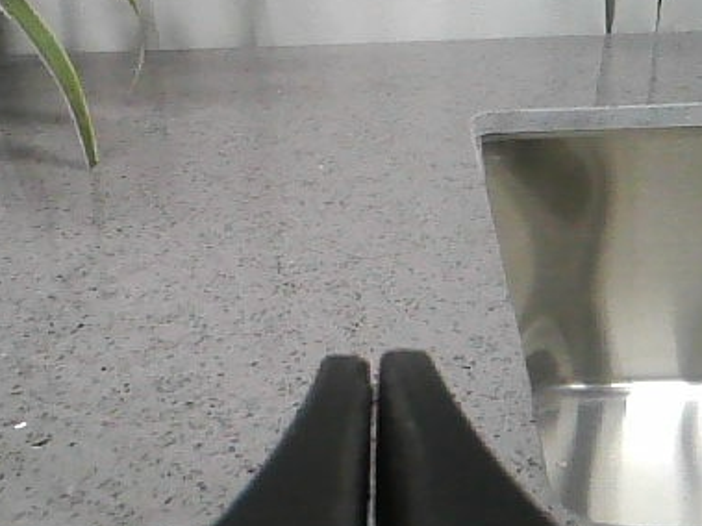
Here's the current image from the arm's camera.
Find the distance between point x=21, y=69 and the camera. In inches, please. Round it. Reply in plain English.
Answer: Point x=21, y=69 has a depth from the camera of 27 inches.
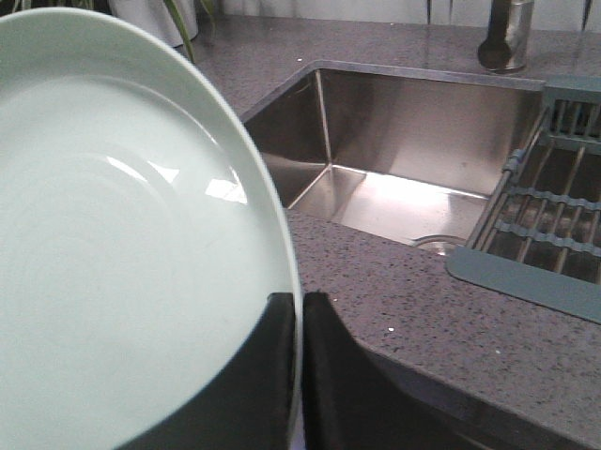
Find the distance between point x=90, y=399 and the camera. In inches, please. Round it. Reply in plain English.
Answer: Point x=90, y=399 has a depth from the camera of 6 inches.
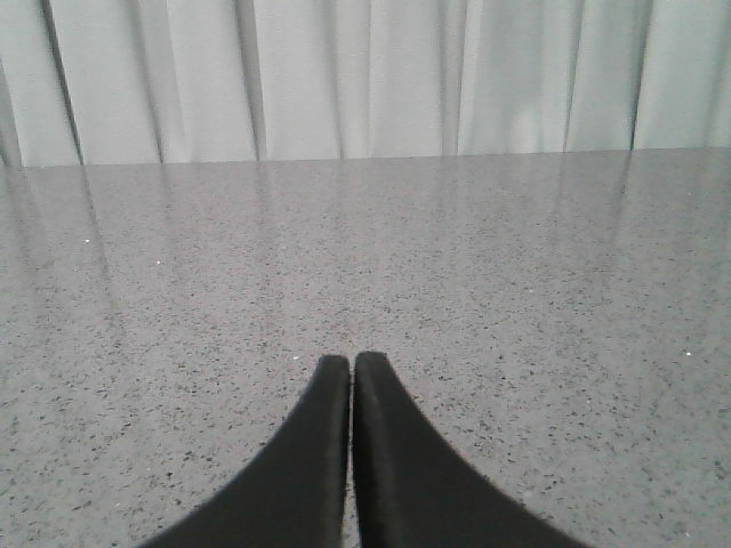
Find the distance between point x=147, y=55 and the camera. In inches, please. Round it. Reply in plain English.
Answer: Point x=147, y=55 has a depth from the camera of 29 inches.
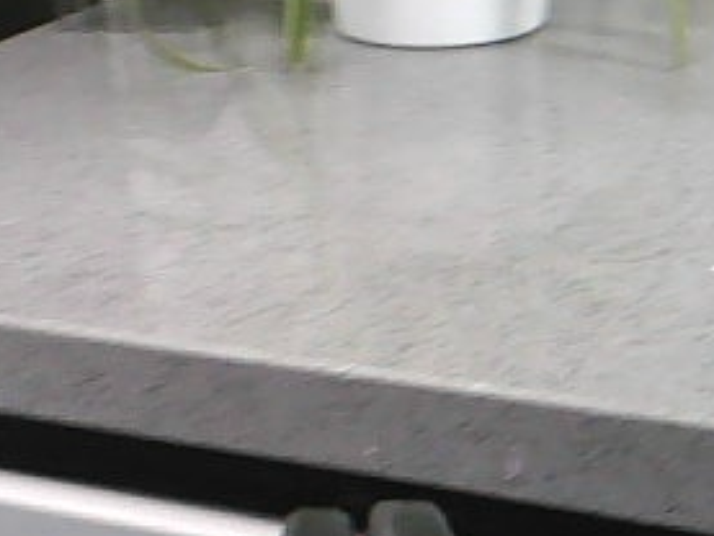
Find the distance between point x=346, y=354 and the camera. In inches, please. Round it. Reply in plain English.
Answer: Point x=346, y=354 has a depth from the camera of 17 inches.
